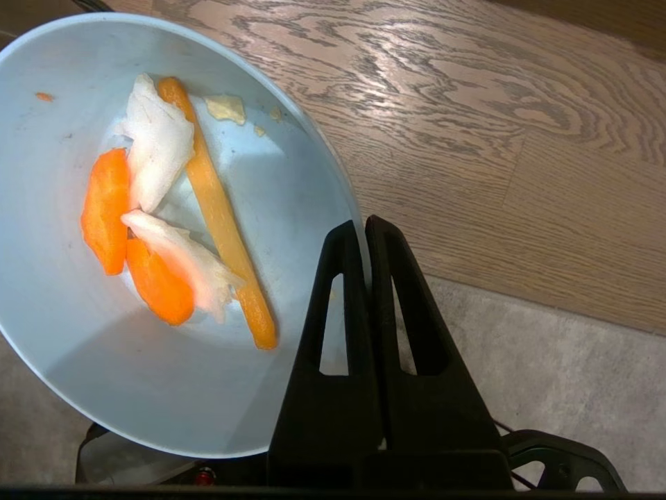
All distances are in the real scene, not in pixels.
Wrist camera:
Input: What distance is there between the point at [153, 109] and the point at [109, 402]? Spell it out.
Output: Ninety-one millimetres
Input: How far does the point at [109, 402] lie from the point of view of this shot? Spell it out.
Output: One hundred thirty-nine millimetres
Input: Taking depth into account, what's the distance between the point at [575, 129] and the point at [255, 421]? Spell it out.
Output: Seven hundred forty-two millimetres
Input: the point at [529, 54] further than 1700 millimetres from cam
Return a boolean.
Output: False
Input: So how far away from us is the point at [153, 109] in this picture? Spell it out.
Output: One hundred thirty-three millimetres
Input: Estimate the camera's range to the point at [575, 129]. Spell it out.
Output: Seven hundred eleven millimetres
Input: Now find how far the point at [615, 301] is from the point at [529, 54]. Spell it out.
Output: Four hundred forty-two millimetres
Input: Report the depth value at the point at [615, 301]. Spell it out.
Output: Seven hundred eighty-four millimetres
